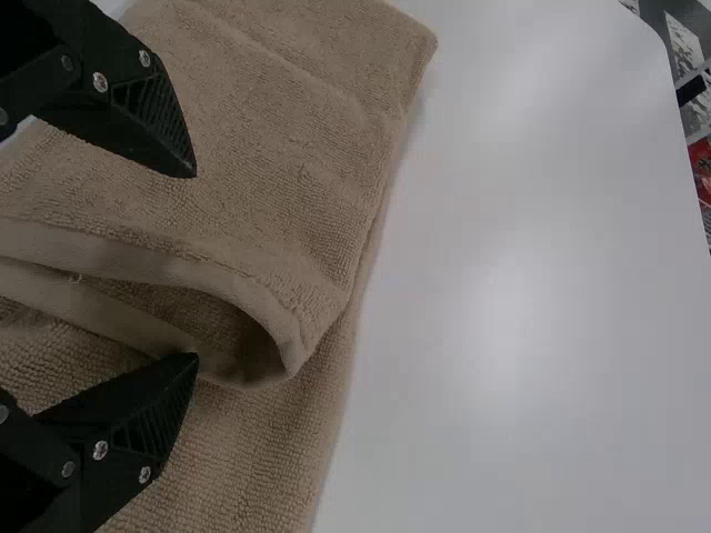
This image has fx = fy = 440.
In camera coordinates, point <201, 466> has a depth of 18.1 cm.
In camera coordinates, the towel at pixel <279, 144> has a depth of 25.6 cm.
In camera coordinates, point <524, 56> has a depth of 46.8 cm.
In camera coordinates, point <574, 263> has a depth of 35.4 cm.
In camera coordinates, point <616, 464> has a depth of 28.3 cm.
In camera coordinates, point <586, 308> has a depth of 33.6 cm.
